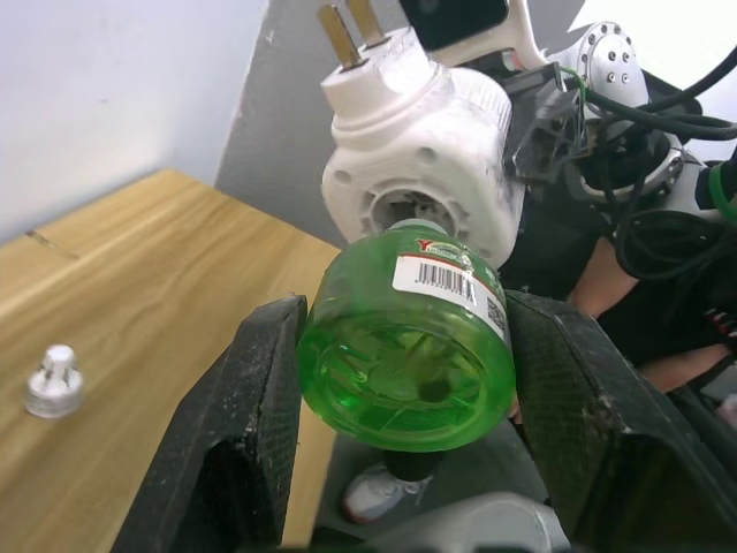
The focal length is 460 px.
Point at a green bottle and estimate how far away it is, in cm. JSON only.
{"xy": [408, 368], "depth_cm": 8.7}
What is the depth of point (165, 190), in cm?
51.8
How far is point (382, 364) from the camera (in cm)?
8.8
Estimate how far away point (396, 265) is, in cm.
8.7
